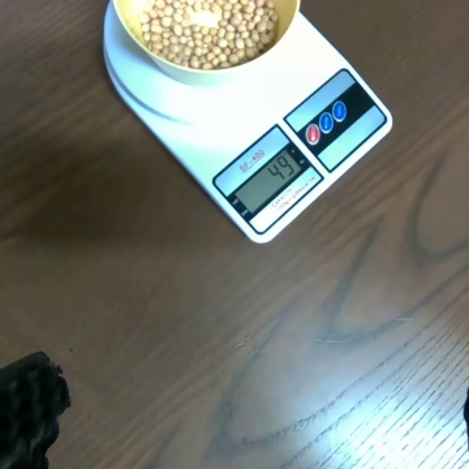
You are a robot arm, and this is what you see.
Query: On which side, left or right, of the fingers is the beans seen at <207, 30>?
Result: left
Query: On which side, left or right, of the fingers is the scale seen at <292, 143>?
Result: right
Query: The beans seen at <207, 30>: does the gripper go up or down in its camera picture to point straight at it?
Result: up
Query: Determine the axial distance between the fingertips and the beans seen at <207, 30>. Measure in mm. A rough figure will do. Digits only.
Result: 259
